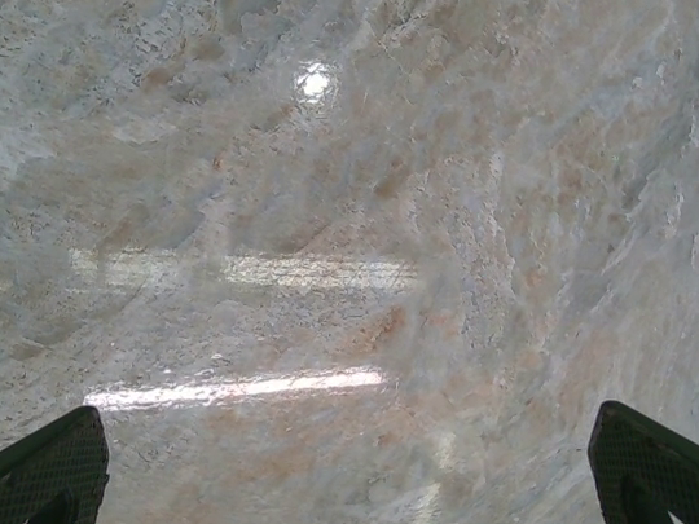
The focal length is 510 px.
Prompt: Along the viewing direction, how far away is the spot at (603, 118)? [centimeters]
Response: 23.2 cm

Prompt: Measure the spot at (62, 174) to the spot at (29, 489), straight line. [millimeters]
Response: 97 mm

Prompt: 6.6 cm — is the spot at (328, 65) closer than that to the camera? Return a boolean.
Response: false

